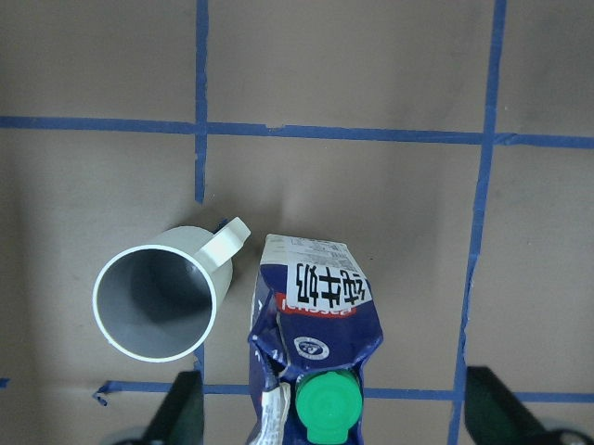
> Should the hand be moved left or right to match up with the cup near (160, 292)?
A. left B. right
A. left
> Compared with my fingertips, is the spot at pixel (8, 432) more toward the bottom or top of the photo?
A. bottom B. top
A. bottom
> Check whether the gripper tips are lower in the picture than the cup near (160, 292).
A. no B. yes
B. yes
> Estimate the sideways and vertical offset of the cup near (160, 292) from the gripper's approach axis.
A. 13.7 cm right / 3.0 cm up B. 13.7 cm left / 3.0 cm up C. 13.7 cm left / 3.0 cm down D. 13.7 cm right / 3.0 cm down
C. 13.7 cm left / 3.0 cm down
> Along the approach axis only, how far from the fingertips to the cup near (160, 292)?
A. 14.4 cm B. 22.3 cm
B. 22.3 cm
